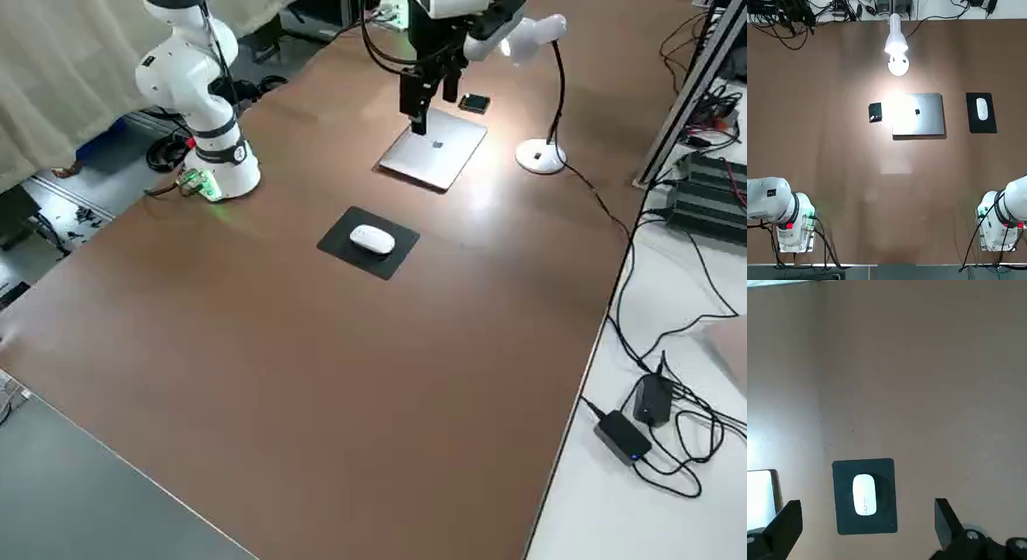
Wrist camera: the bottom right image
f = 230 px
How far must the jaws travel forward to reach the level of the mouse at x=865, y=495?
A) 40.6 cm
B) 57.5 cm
A
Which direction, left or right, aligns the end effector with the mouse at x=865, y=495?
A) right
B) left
B
